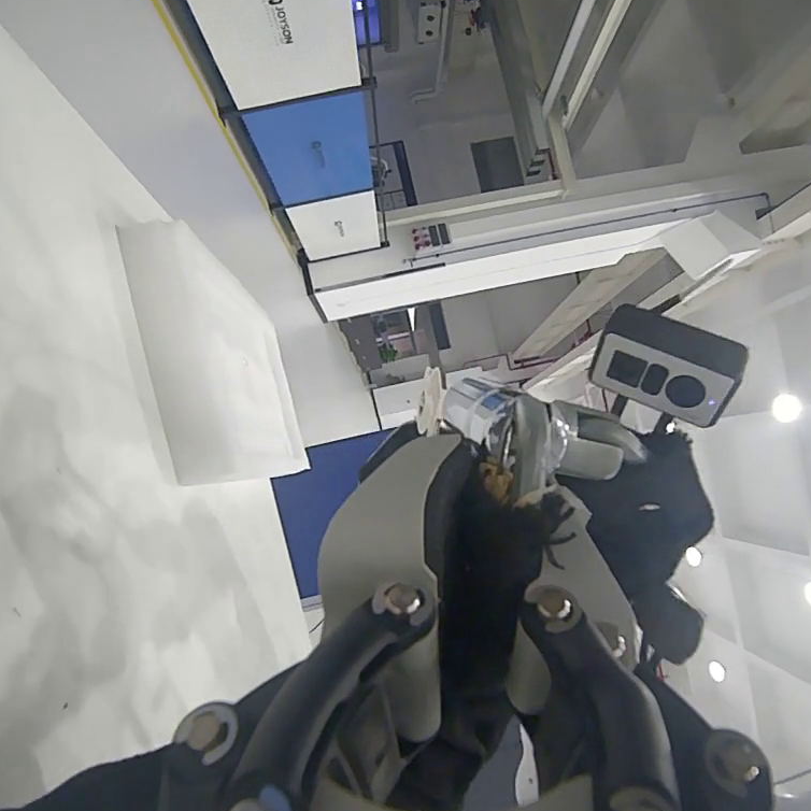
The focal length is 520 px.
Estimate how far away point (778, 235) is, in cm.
411.6
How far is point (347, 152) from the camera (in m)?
3.98
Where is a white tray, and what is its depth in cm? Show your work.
Pixel: (202, 369)
Edges: (179, 220), (244, 479)
Apparent size = sqrt((244 - 179)**2 + (479 - 220)**2) = 267 px
True size ~ 20.6 cm
Distance = focal length * true size / apparent size = 520 * 20.6 / 267 = 40.1 cm
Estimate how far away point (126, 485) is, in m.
0.32
